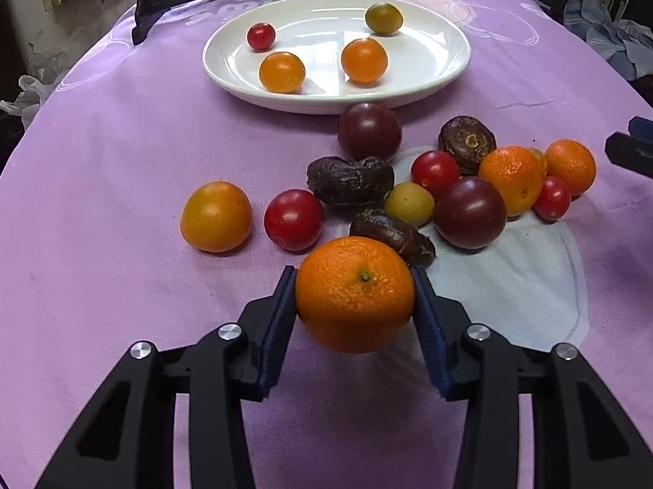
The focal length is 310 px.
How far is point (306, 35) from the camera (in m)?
0.31
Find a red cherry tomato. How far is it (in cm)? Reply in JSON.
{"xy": [261, 36], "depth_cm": 26.8}
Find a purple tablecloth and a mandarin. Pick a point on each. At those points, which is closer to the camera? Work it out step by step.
Purple tablecloth: pixel (108, 150), depth ≈ 20.0 cm
Mandarin: pixel (354, 295), depth ≈ 9.5 cm
Depths: 9.5 < 20.0
Closer: mandarin
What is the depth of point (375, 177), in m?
0.16
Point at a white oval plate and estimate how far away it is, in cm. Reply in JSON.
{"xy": [436, 81], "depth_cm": 20.0}
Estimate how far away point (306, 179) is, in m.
0.19
